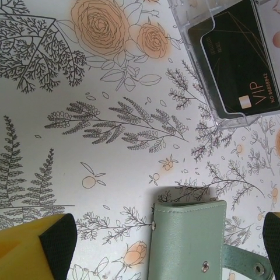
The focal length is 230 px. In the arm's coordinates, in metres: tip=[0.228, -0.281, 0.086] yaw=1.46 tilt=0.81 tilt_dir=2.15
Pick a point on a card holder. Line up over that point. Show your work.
Card holder: pixel (189, 239)
Spot straight below the gripper: (100, 196)
Offset right in the picture ~ 0.063 m
Offset up in the picture ~ -0.039 m
Picture right, in the arm's axes = (cos(yaw), sin(yaw)) = (cos(1.46), sin(1.46)) = (0.111, 0.994)
Picture up, in the arm's axes = (-sin(yaw), cos(yaw)) = (-0.994, 0.111)
Move = offset right * picture right + offset up * picture up = 0.063 * (0.111, 0.994) + (-0.039) * (-0.994, 0.111) = (0.046, 0.058) m
New position = tip + move = (0.228, -0.281) + (0.046, 0.058) = (0.274, -0.223) m
Length of the move = sqrt(0.046**2 + 0.058**2) = 0.074 m
Lined up already (within 0.02 m)? 0.074 >= 0.02, so no
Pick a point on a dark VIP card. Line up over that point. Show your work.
Dark VIP card: pixel (236, 55)
Spot straight below the gripper: (100, 196)
Offset right in the picture ~ 0.089 m
Offset up in the picture ~ 0.101 m
Picture right, in the arm's axes = (cos(yaw), sin(yaw)) = (cos(1.46), sin(1.46)) = (0.111, 0.994)
Picture up, in the arm's axes = (-sin(yaw), cos(yaw)) = (-0.994, 0.111)
Move = offset right * picture right + offset up * picture up = 0.089 * (0.111, 0.994) + 0.101 * (-0.994, 0.111) = (-0.091, 0.100) m
New position = tip + move = (0.228, -0.281) + (-0.091, 0.100) = (0.137, -0.181) m
Length of the move = sqrt((-0.091)**2 + 0.100**2) = 0.135 m
Lined up already (within 0.02 m)? 0.135 >= 0.02, so no
